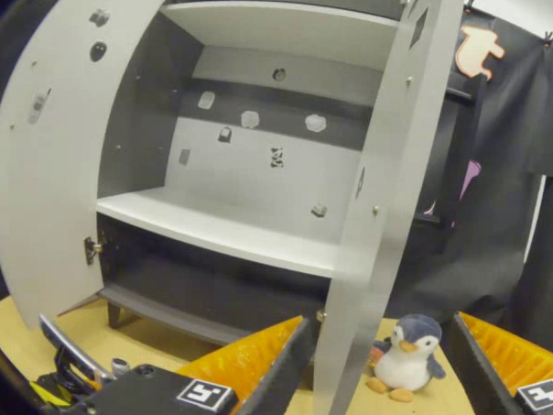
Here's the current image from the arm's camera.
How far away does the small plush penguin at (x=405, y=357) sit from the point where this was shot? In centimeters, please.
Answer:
46.6
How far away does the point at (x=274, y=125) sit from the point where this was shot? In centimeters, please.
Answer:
63.3
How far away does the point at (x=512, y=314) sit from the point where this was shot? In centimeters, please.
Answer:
71.2
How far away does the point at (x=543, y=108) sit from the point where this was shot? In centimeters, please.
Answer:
65.7
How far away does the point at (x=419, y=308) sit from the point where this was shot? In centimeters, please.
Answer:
92.5
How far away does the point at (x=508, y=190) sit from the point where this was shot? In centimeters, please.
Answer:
75.6
